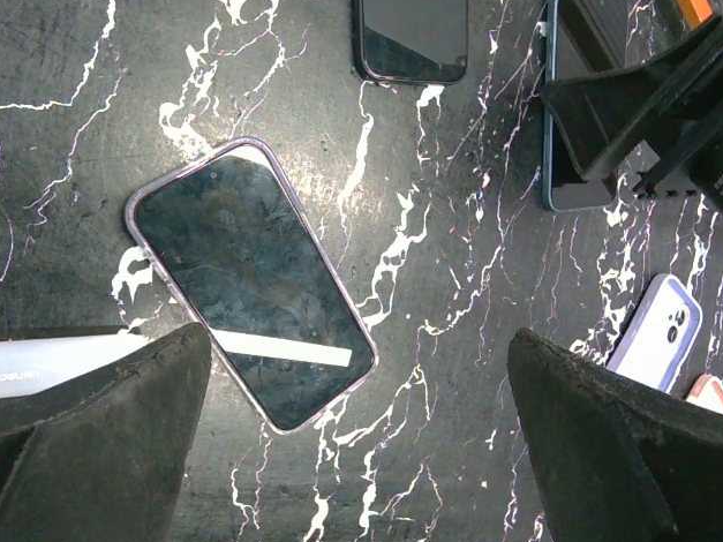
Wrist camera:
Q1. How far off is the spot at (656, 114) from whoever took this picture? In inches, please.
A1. ~9.8 in.

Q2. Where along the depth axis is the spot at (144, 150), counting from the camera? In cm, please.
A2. ~22.9 cm.

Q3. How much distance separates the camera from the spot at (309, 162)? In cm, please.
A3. ~26.6 cm.

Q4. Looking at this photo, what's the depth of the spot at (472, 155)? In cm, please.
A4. ~31.4 cm.

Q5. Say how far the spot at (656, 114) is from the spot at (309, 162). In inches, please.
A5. ~7.0 in.

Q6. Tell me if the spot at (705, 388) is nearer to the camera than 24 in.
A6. Yes.

